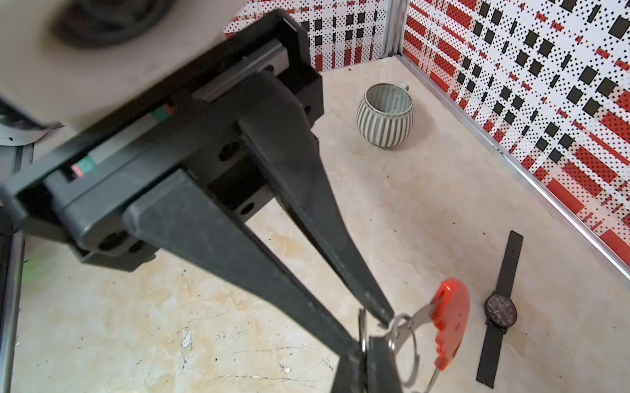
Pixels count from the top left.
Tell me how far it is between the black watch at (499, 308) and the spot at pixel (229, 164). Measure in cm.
39.9 centimeters

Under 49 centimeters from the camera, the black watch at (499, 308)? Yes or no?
yes

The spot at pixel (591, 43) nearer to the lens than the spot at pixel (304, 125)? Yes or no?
no

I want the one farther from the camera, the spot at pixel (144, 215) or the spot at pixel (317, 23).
the spot at pixel (317, 23)

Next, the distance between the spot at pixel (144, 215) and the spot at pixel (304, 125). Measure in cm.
5.5 centimeters

